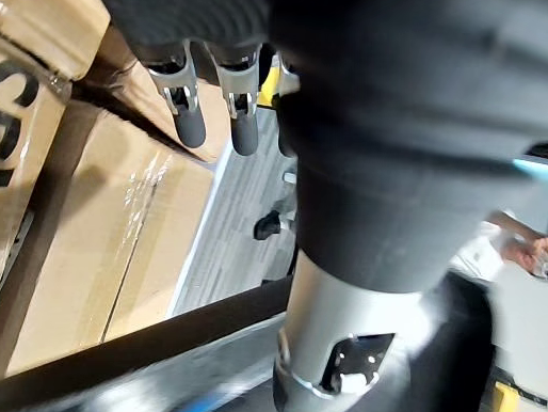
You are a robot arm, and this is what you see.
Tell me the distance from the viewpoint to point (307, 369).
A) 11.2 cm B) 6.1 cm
A

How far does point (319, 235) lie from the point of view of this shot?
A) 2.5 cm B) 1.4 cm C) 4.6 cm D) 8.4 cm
D

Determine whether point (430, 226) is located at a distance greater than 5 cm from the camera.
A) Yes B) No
A

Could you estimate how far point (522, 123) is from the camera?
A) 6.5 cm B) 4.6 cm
A

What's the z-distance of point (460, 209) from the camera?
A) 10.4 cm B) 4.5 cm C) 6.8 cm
C

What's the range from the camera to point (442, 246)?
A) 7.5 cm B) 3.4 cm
A

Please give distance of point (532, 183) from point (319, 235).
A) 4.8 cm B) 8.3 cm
A

